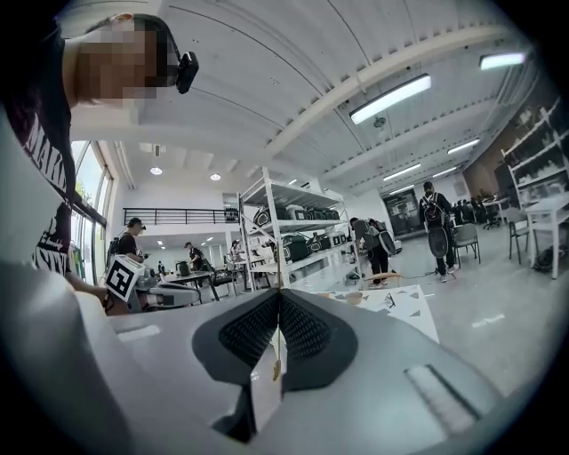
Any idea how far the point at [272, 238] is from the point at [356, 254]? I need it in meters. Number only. 1.93
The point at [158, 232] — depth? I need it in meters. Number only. 4.82
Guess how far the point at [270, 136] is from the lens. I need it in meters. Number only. 1.90
